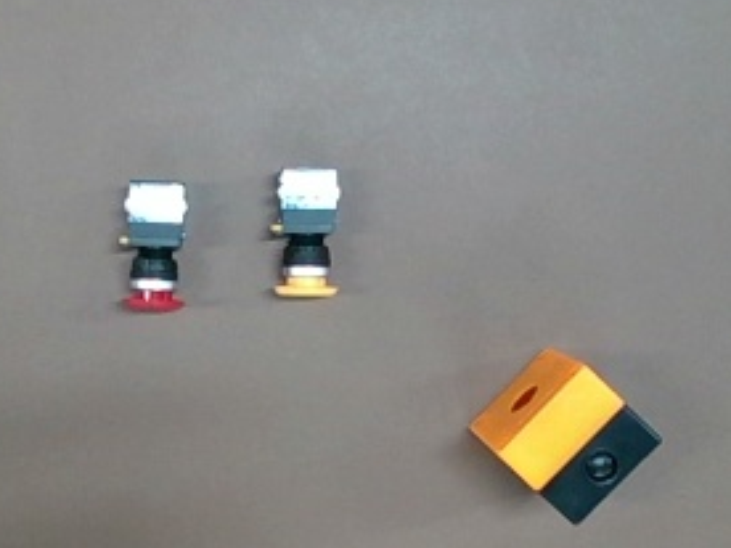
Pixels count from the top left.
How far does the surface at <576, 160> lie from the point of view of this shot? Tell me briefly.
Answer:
Estimated at 26.2 inches.
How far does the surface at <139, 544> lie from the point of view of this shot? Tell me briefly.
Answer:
Estimated at 25.4 inches.
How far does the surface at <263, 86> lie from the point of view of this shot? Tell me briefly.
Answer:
Estimated at 25.0 inches.
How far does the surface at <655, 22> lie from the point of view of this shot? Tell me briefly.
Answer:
Estimated at 26.2 inches.
